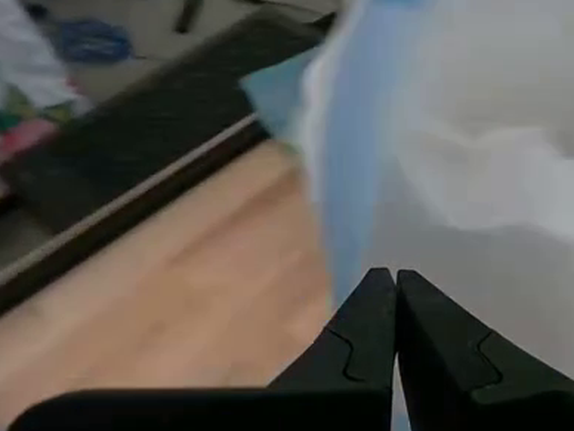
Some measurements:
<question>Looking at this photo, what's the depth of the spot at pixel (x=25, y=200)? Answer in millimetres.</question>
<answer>748</answer>
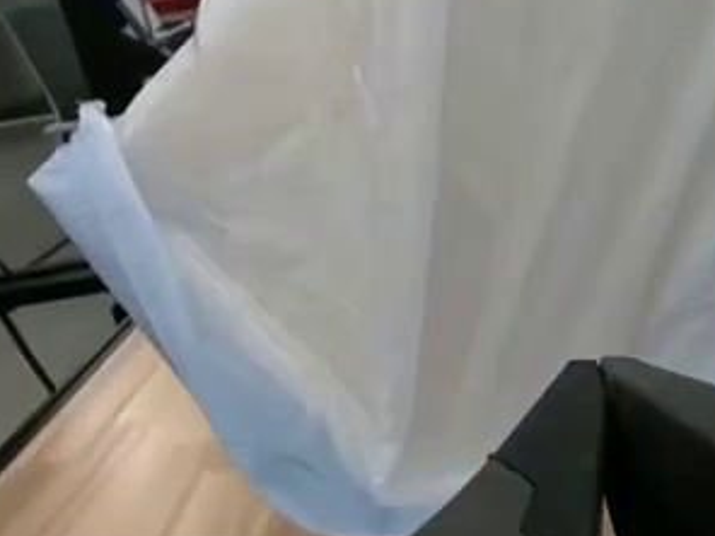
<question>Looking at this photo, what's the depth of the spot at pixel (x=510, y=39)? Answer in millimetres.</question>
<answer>161</answer>
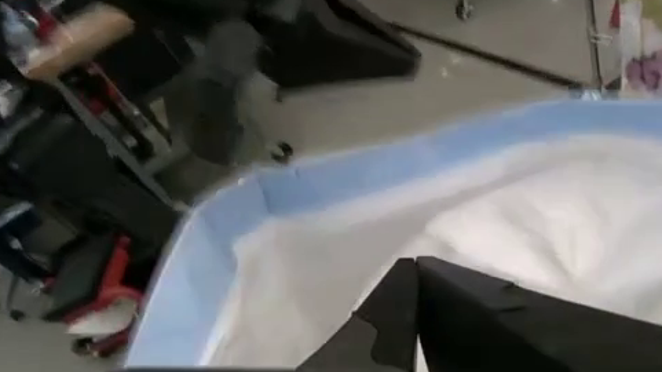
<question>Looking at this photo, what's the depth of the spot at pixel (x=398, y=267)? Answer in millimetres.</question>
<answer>96</answer>
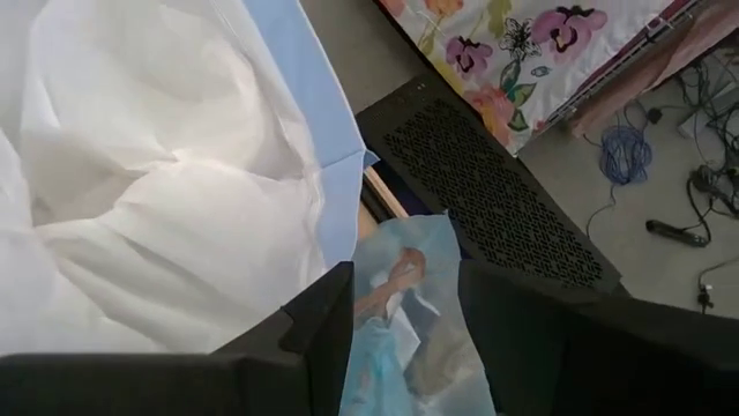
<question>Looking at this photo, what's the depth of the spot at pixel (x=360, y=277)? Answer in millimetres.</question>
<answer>407</answer>
